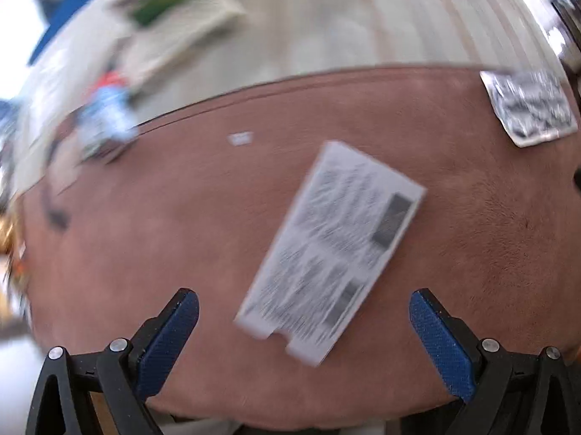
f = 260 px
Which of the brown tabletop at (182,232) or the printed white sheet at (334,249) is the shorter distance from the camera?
the printed white sheet
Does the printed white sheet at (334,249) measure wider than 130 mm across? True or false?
false
